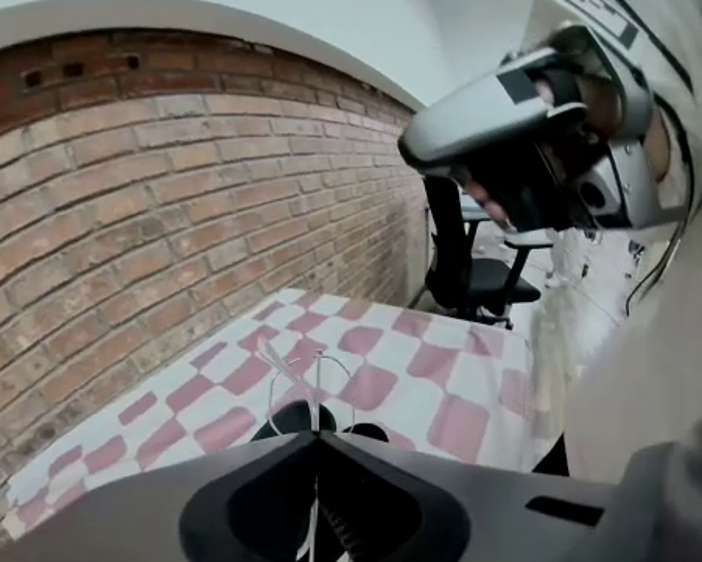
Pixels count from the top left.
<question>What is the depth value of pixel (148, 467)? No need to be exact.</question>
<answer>18cm</answer>
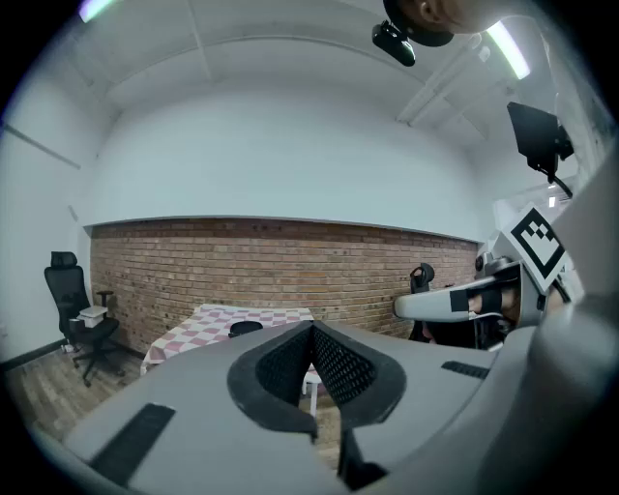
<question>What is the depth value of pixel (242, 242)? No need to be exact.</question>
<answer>104cm</answer>
